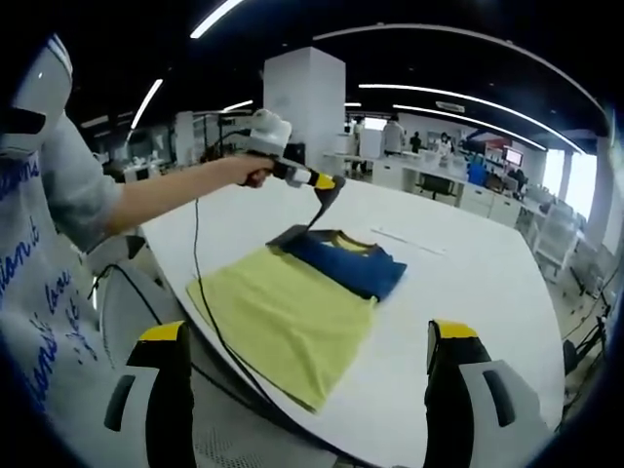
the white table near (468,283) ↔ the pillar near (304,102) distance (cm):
303
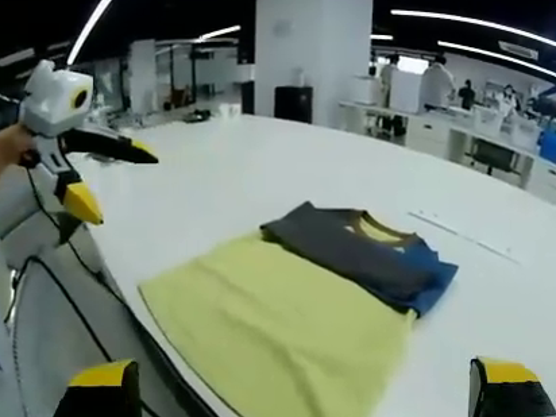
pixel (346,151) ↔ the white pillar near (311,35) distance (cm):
228
